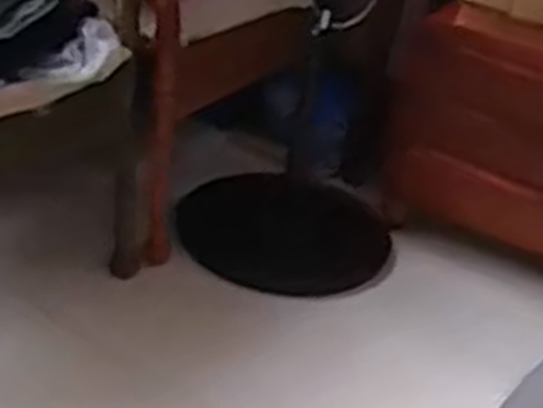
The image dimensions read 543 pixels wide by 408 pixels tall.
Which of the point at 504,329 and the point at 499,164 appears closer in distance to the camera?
the point at 504,329

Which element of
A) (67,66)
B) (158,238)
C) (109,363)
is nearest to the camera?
(67,66)

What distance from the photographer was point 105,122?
164.4cm

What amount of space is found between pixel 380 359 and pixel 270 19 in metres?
0.63

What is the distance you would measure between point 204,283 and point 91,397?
31.4cm

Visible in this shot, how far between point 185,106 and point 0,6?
50.8 cm

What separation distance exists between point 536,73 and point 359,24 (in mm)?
325

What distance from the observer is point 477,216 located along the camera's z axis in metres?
2.08

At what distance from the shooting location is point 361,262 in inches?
83.86

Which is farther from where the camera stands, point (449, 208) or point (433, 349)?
point (449, 208)

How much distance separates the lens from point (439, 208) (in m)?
2.10

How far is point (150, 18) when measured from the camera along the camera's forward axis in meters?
1.68

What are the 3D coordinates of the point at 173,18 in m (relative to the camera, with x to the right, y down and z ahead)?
(-0.163, -0.303, 1.711)

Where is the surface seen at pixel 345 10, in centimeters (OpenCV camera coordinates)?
(12.4, -33.8, 188.1)

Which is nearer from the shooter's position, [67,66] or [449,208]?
[67,66]

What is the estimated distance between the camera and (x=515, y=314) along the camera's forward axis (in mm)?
1779

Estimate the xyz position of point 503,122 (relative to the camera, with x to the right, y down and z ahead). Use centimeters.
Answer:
(42.2, -14.7, 200.1)

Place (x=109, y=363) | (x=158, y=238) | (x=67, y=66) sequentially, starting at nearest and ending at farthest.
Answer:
(x=67, y=66)
(x=109, y=363)
(x=158, y=238)

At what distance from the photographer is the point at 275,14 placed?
74.39 inches

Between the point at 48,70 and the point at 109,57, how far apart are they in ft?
0.34

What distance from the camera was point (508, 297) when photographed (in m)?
1.85

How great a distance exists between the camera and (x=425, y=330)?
1.79 meters

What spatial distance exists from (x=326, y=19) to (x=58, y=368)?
2.525 feet
